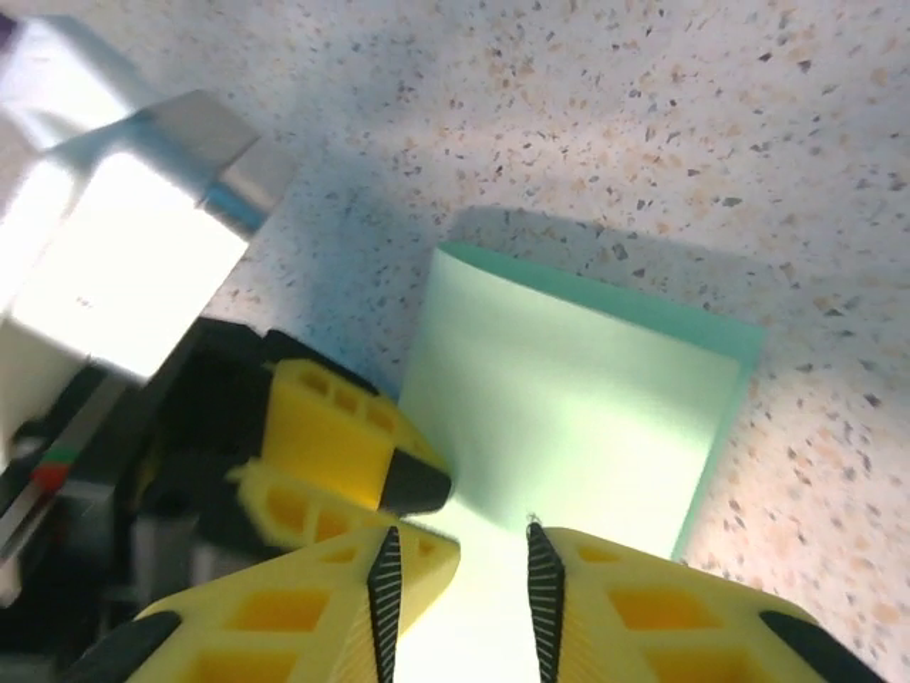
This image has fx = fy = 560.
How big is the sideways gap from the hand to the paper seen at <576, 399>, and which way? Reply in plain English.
Close to 1.2 inches right.
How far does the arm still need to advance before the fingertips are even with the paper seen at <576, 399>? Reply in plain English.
Looks like 2.2 inches.
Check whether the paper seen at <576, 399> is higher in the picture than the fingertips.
Yes.
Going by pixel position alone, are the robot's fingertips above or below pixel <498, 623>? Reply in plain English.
The robot's fingertips appear above pixel <498, 623> in the image.
